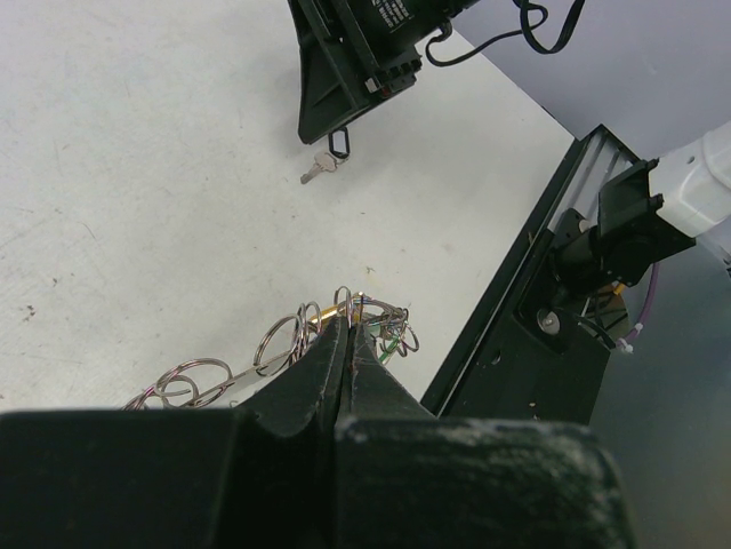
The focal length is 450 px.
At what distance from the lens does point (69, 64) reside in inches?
15.17

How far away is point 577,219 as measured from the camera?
0.57 m

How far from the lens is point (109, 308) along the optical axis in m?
0.32

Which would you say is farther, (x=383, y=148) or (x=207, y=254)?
(x=383, y=148)

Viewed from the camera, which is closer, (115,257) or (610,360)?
(115,257)

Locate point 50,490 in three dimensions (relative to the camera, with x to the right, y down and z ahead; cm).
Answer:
(-2.1, 1.4, 3.0)

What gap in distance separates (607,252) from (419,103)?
0.906 feet

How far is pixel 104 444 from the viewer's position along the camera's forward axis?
0.105ft

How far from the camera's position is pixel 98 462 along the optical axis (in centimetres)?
3.1

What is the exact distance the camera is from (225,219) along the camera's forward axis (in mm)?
385

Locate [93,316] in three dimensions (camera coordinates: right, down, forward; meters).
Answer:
(-0.191, 0.026, 0.315)

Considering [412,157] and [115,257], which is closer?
[115,257]

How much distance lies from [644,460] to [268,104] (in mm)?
530

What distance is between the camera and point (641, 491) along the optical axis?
0.44 metres

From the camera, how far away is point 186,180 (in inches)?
15.18

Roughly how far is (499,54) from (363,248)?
18.30 inches

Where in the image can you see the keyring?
(274,343)

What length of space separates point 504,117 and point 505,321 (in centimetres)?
30.2
